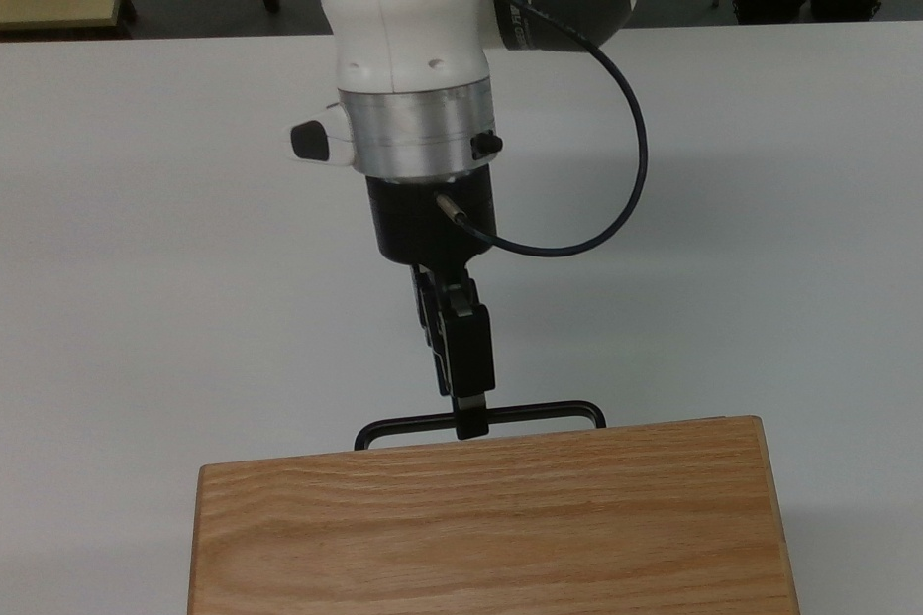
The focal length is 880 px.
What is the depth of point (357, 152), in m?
0.509
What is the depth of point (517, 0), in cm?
53.3
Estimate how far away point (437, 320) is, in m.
0.555
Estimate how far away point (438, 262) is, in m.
0.530
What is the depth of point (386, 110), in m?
0.483
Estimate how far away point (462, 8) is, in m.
0.479
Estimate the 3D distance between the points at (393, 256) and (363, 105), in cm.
9.1
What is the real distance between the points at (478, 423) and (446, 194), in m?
0.150
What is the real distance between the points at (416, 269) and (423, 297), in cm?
7.2
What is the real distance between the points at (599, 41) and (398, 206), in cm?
17.1
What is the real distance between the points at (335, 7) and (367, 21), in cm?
2.2
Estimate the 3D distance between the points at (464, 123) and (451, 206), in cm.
4.9
